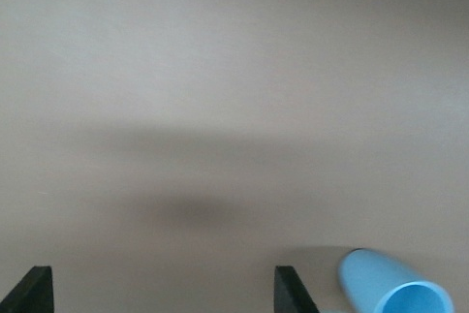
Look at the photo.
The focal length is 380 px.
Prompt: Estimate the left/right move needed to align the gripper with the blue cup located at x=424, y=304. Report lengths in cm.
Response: 25.5 centimeters to the right

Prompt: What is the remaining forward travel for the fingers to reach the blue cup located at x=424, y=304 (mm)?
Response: 210 millimeters

